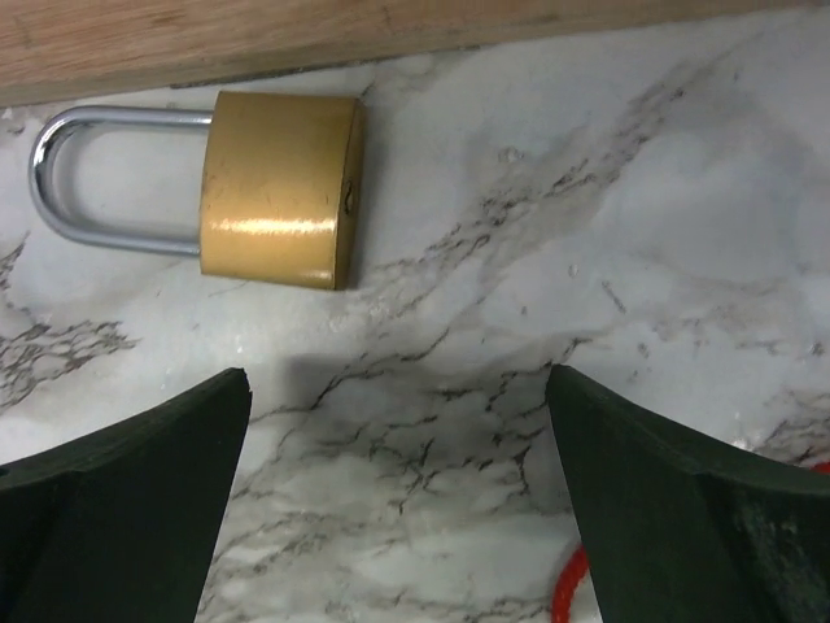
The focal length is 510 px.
Which direction and how far sideways to align the fingertips with the brass padlock at (x=283, y=156)? Answer in centimetres.
My estimate is 3.3 cm left.

what depth is the brass padlock at (x=283, y=156) at
Answer in centimetres.
Looks like 14.7 cm.

